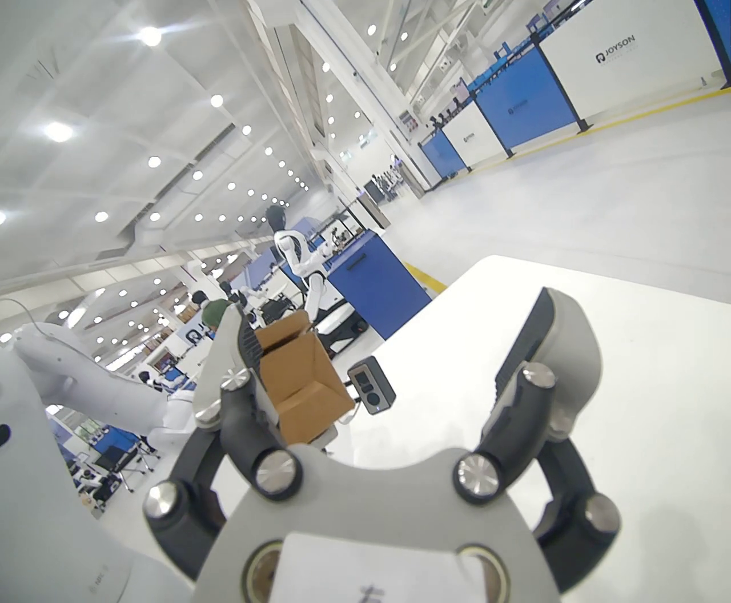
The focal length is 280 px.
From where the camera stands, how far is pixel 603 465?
0.286 metres

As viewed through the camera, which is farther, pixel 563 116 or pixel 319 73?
pixel 319 73

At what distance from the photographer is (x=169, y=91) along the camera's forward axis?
3658mm

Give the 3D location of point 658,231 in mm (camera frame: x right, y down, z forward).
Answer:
(1432, -284, 1288)

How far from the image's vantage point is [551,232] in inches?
77.26

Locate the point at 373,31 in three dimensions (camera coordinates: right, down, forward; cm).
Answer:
(6.3, -519.2, 529.1)

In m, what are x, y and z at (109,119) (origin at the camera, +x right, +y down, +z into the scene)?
(-3.444, -2.224, 3.271)

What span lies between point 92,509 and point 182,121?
6291 millimetres

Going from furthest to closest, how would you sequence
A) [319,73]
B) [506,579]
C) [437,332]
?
[319,73] > [437,332] > [506,579]

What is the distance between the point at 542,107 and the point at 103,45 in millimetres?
5109

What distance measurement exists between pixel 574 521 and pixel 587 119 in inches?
175.02

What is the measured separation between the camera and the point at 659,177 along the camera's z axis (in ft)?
5.147

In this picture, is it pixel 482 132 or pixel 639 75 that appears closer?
pixel 639 75

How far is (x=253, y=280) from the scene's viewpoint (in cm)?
546.8

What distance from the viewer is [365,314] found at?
175.7cm

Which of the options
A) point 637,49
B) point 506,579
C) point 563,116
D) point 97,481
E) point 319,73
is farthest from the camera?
point 319,73

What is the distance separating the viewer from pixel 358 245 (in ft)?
5.794

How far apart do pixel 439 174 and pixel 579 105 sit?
124.50 inches

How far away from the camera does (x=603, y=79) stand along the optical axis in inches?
97.58

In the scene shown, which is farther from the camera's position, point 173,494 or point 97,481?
point 97,481

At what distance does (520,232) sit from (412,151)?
388.1 centimetres

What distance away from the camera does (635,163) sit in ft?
6.117

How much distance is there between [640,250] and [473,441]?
1.523 m
